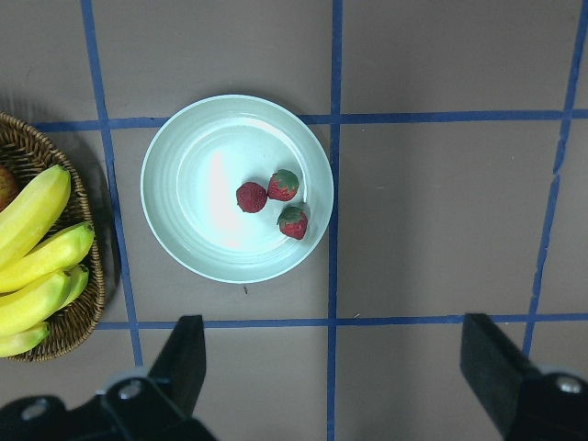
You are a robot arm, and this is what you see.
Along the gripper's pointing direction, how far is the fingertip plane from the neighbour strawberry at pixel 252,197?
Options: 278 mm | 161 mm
278 mm
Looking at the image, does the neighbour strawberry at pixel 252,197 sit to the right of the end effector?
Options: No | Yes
No
